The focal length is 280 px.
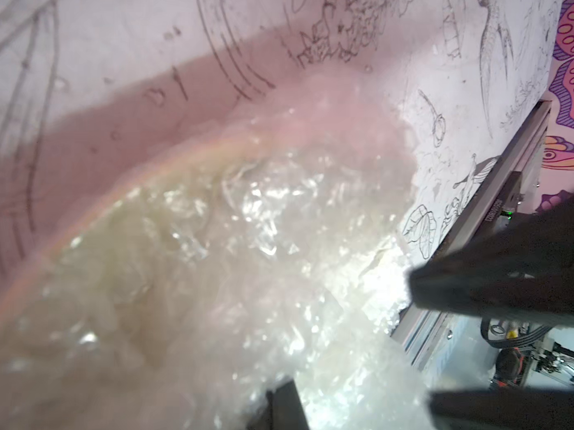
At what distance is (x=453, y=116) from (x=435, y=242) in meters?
0.09

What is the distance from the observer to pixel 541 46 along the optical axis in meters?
0.34

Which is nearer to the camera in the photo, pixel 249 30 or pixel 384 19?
pixel 249 30

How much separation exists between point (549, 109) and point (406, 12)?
49.9 centimetres

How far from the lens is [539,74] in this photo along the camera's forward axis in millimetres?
372

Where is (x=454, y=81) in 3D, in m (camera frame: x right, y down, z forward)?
(0.108, -0.082, 0.185)

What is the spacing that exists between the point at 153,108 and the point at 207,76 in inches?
0.66

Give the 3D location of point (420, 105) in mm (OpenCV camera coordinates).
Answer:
(75, -58, 160)

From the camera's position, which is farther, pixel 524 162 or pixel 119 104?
pixel 524 162

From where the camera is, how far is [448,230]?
0.808 ft

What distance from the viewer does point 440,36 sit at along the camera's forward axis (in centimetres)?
16.0

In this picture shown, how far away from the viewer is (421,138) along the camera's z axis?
6.66 inches

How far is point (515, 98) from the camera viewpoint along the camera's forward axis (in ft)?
0.99

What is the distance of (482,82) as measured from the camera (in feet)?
0.73

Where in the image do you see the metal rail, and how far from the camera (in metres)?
[479, 205], 0.286 metres

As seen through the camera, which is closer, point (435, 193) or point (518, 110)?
point (435, 193)

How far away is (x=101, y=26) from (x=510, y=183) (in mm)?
415

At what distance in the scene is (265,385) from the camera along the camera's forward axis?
7.5cm
